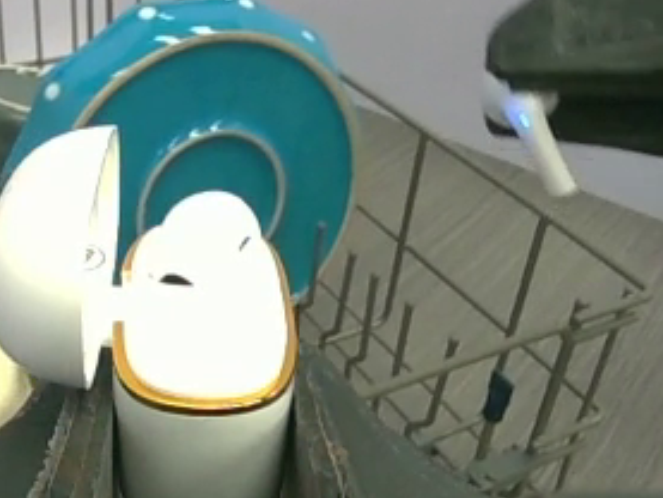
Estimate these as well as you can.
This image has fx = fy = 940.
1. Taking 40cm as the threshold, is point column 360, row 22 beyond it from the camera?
Yes
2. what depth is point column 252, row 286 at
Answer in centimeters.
Roughly 11.9cm from the viewpoint.
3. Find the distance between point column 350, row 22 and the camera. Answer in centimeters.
Roughly 93.2cm from the viewpoint.
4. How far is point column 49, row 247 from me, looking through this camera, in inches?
It's 4.0in away.
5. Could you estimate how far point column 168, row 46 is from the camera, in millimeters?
The camera is 401mm from point column 168, row 46.
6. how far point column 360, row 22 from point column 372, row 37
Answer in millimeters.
Estimated: 19mm.
